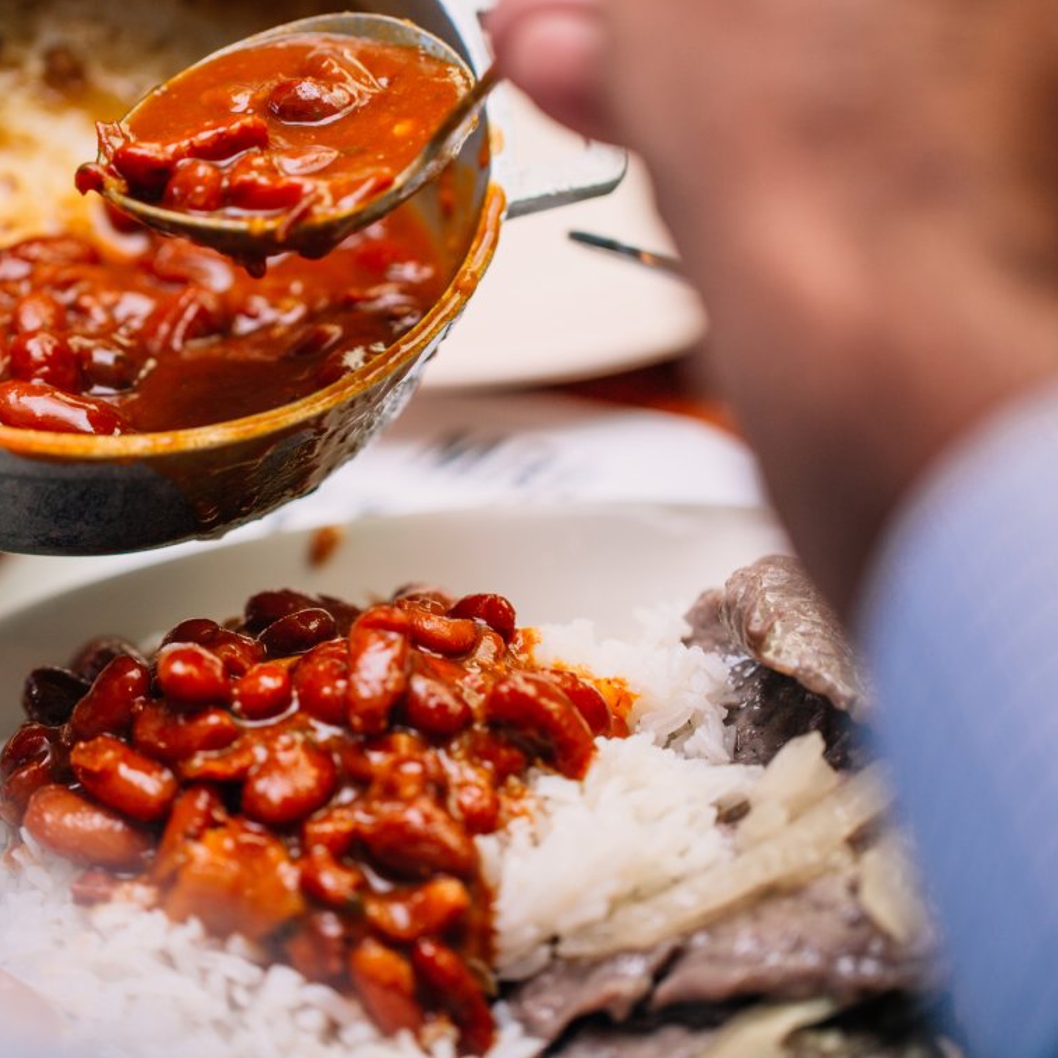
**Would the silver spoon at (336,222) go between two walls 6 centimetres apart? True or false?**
true

